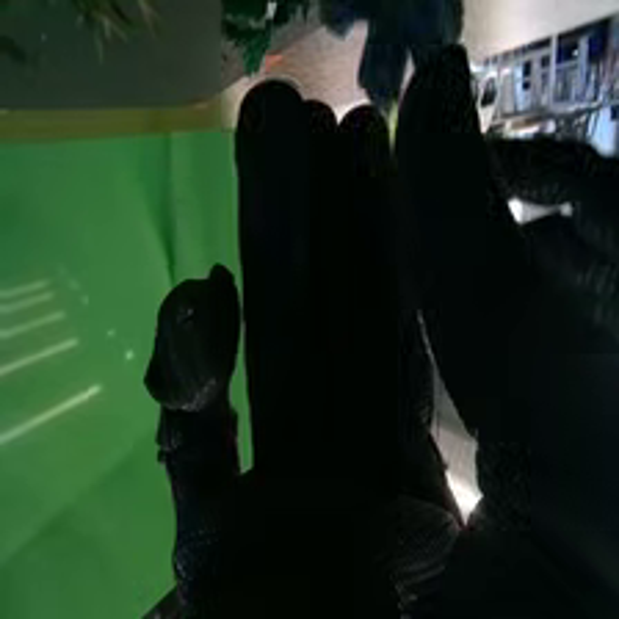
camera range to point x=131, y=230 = 114.3 cm.
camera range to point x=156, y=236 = 120.9 cm.
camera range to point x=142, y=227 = 117.1 cm.
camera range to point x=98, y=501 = 110.7 cm.
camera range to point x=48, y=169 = 95.0 cm.
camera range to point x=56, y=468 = 101.4 cm.
